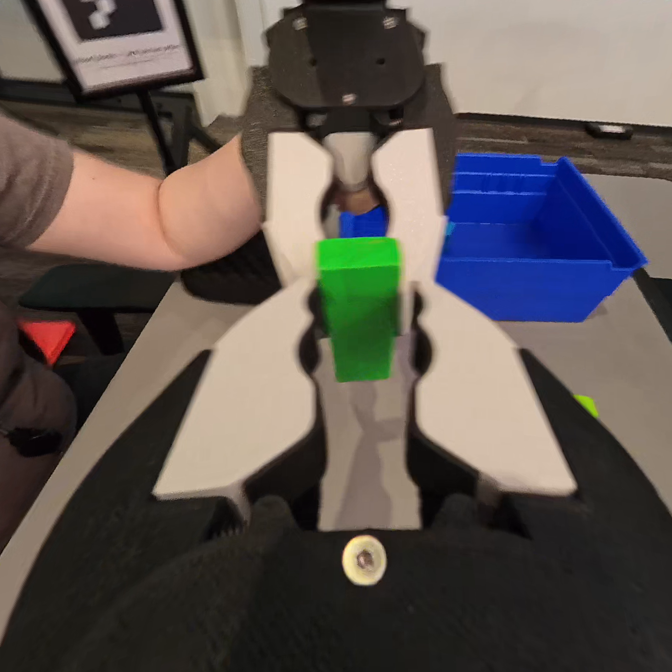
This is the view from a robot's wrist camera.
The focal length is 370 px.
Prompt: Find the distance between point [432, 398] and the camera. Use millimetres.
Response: About 80 mm

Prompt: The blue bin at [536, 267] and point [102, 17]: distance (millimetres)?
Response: About 827 mm

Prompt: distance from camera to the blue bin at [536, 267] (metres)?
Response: About 0.322 m

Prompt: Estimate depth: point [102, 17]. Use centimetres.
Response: About 63.5 cm

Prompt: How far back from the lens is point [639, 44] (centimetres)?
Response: About 197.3 cm

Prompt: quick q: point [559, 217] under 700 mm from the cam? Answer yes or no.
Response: Yes

